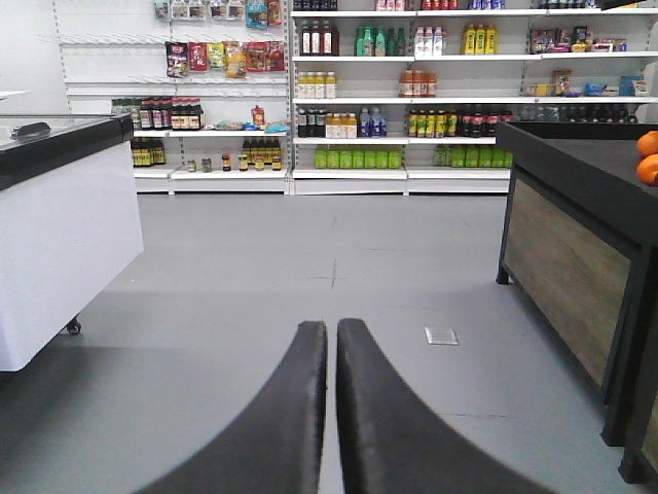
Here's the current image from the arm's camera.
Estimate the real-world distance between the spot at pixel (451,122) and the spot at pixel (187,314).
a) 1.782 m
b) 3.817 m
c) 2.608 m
c) 2.608 m
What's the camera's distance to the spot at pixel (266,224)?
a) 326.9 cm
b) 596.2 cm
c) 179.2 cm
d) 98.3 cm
a) 326.9 cm
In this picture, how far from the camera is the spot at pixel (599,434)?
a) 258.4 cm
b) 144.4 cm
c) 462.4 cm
b) 144.4 cm
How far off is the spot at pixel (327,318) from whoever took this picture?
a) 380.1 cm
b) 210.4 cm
b) 210.4 cm
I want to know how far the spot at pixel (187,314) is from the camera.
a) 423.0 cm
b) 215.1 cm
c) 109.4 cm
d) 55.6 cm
b) 215.1 cm
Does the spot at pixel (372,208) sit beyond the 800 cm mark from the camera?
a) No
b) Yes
a) No
